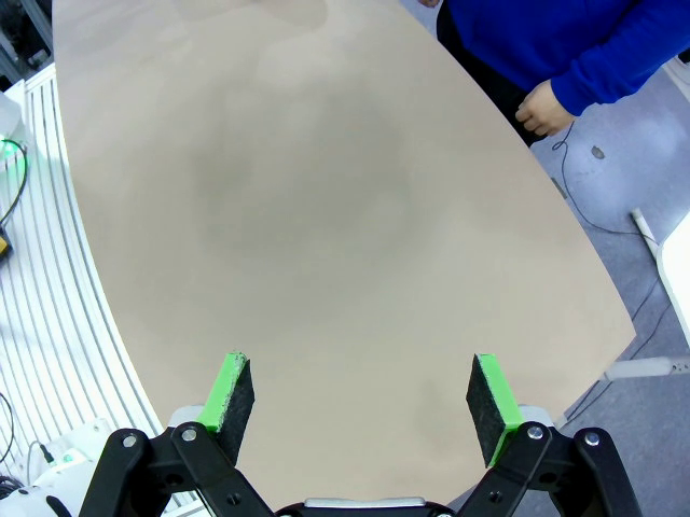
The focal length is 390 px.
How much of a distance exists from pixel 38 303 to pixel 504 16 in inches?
38.38

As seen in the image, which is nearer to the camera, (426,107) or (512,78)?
(426,107)

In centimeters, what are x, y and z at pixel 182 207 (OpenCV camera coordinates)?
(-20.1, -7.5, 44.6)

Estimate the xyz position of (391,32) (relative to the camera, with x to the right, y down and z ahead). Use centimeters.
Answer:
(7.4, -38.5, 55.3)

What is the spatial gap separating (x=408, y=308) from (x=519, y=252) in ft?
0.557

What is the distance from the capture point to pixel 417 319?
437 mm

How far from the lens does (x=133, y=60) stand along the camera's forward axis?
502 millimetres

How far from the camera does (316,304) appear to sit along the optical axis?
0.431m

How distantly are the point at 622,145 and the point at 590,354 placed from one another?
1.884 m

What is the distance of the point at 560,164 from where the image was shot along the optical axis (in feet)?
5.227

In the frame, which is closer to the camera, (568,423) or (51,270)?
(51,270)

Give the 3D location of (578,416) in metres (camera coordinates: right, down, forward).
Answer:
(0.938, 0.599, 1.301)

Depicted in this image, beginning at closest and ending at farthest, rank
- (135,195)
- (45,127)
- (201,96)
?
(135,195) < (201,96) < (45,127)

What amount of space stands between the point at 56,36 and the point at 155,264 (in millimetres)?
591

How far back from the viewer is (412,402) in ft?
1.353

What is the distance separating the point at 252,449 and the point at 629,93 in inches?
30.63

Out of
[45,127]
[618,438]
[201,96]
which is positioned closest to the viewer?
[201,96]

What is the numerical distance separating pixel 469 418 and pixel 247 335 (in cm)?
27.0

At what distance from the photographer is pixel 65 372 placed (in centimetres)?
50.8

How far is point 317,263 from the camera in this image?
44.3 cm

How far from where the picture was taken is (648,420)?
131.4cm

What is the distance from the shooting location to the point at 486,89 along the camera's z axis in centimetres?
72.2

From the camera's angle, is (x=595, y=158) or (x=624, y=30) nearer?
(x=624, y=30)
